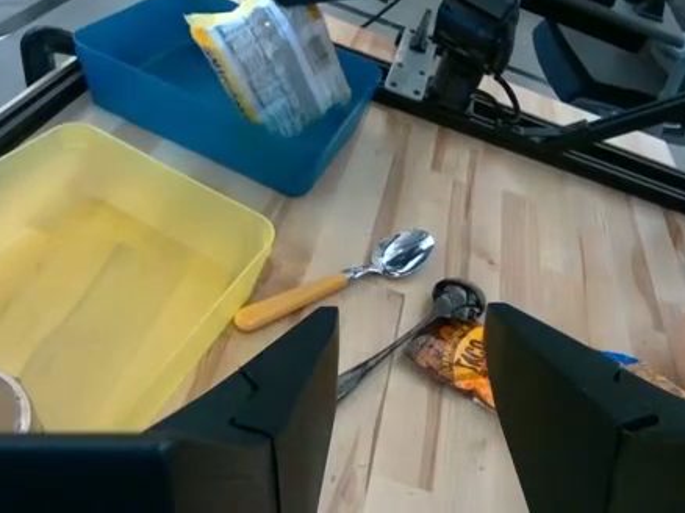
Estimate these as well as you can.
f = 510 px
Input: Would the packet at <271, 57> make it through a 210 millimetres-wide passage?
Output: Yes.
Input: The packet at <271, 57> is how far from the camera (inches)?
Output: 17
